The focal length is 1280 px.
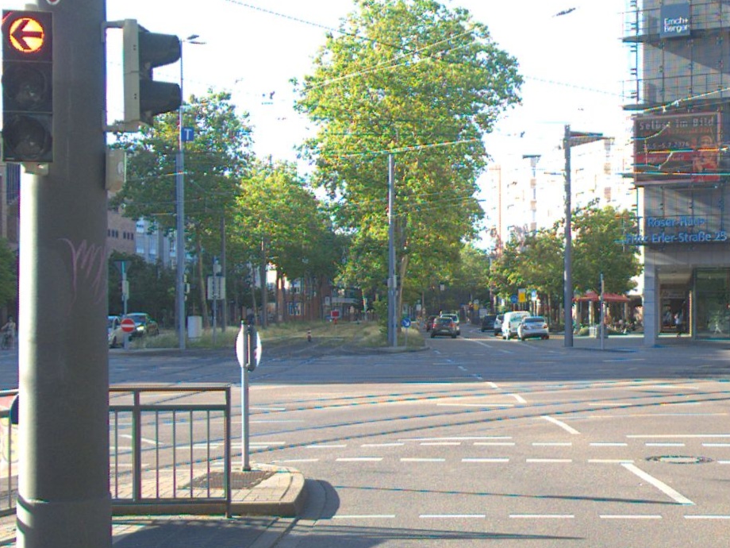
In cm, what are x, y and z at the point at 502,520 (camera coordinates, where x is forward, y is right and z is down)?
(967, 104, 179)

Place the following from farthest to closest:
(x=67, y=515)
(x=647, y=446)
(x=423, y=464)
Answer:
(x=647, y=446)
(x=423, y=464)
(x=67, y=515)

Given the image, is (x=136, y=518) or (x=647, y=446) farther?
(x=647, y=446)

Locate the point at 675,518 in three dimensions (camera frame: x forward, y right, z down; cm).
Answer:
(969, 240, 180)

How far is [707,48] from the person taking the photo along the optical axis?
205 ft

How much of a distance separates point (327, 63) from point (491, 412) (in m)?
52.8

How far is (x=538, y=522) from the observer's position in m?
9.60

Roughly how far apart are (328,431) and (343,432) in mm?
281

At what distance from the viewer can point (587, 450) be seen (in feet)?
48.6

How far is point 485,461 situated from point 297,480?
3.16 metres

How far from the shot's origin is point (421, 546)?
868cm

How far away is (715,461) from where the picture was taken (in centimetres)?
1373

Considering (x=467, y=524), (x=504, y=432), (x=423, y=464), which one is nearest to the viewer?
(x=467, y=524)

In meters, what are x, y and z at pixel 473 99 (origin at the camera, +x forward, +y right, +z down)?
(66.30, 5.59, -8.58)

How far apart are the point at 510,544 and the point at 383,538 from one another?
94 centimetres

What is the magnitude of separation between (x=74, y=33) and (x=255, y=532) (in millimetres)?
3617

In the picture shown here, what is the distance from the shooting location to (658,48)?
6362cm

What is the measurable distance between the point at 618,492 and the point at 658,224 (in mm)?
52353

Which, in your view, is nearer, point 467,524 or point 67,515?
point 67,515

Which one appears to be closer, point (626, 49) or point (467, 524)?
point (467, 524)

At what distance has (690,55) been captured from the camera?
6270 cm

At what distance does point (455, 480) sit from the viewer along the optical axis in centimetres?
1222

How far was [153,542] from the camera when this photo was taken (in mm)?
8948
